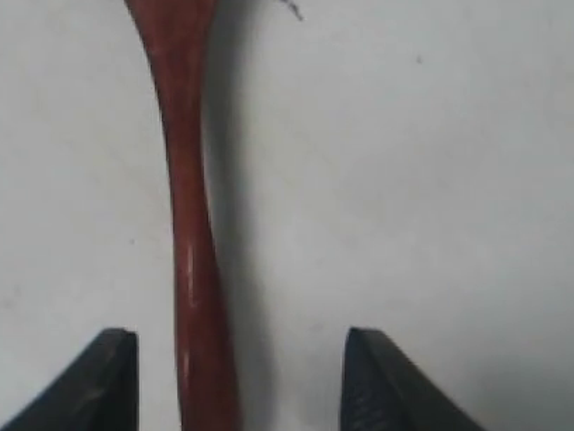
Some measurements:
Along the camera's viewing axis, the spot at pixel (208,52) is 0.149 m out.
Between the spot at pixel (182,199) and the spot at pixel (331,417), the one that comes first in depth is the spot at pixel (182,199).
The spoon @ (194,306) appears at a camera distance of 0.157 m.
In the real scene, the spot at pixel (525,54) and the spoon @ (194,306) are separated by 0.092 m, point to point.
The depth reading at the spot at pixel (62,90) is 0.149 m.
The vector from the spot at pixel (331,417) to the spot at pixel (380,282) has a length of 0.040 m.
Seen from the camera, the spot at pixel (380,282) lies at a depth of 0.172 m.
